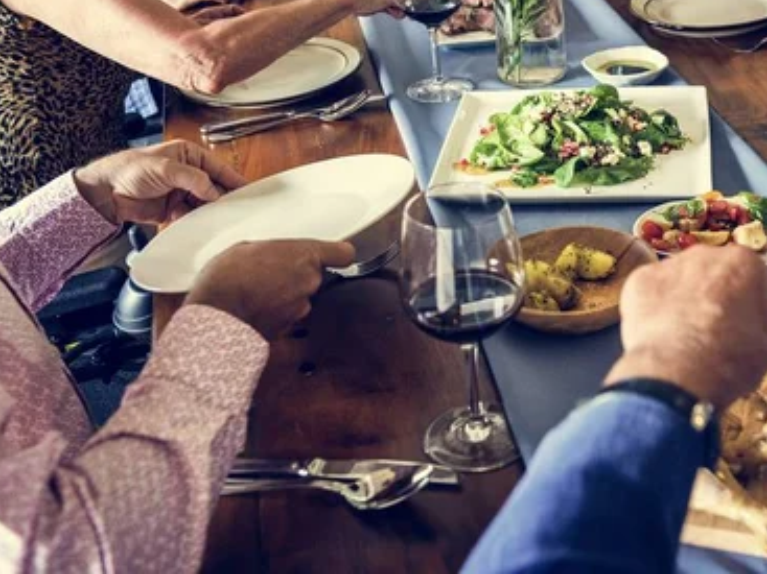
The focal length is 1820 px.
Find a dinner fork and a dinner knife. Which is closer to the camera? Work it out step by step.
Dinner fork: pixel (283, 120), depth ≈ 190.1 cm
Dinner knife: pixel (331, 468), depth ≈ 131.6 cm
Depths: 131.6 < 190.1
Answer: dinner knife
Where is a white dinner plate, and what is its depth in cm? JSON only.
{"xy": [276, 216], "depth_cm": 163.5}
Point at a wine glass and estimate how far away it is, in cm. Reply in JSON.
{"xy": [462, 305], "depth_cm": 128.5}
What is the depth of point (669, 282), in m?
1.27
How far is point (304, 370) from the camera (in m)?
1.45
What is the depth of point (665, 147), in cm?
175.3
